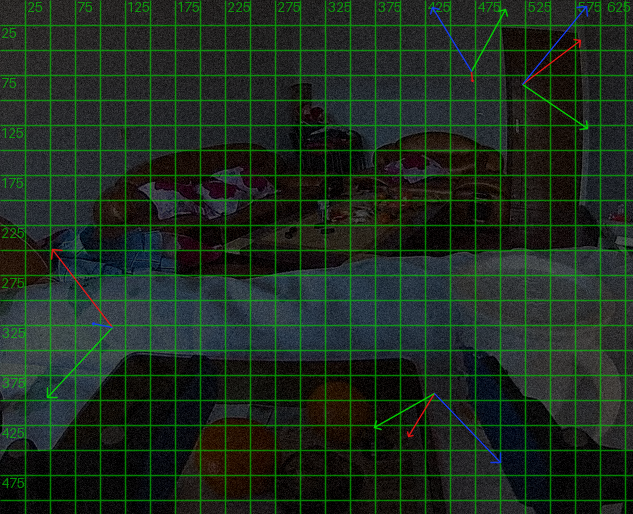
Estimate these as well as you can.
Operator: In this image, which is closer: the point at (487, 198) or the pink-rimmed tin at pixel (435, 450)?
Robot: pink-rimmed tin at pixel (435, 450)
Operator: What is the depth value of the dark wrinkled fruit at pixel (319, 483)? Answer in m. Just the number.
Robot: 0.15
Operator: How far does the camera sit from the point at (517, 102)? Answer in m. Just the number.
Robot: 3.37
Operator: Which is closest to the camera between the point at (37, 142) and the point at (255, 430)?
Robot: point at (255, 430)
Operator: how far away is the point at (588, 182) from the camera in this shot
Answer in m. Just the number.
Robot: 3.18
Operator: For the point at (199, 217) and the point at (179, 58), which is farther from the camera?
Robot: point at (179, 58)
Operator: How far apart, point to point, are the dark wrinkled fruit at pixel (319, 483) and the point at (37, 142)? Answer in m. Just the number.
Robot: 2.77
